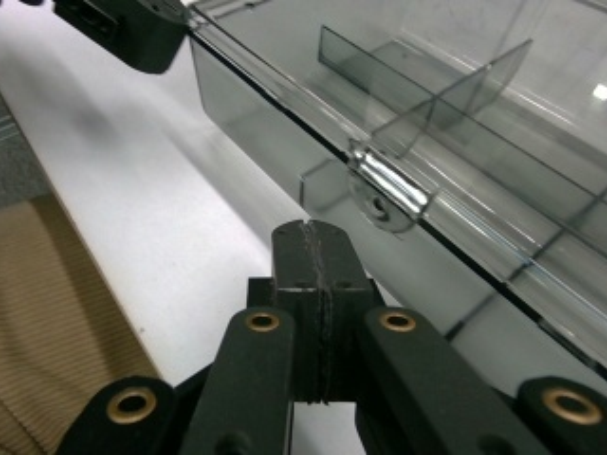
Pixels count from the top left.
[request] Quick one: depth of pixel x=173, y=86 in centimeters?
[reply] 18.8 cm
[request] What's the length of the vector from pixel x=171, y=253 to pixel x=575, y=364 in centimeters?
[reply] 11.1 cm
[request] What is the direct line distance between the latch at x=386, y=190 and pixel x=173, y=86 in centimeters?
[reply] 13.7 cm
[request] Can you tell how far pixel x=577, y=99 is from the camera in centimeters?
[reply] 17.1 cm
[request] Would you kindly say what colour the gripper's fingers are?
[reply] The gripper's fingers are black.
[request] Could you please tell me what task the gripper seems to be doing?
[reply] Reaching towards a clear plastic case
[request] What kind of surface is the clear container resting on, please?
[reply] A smooth white tabletop
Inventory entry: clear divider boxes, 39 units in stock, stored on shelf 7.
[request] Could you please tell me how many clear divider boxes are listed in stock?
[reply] The entry lists 39 units in stock.
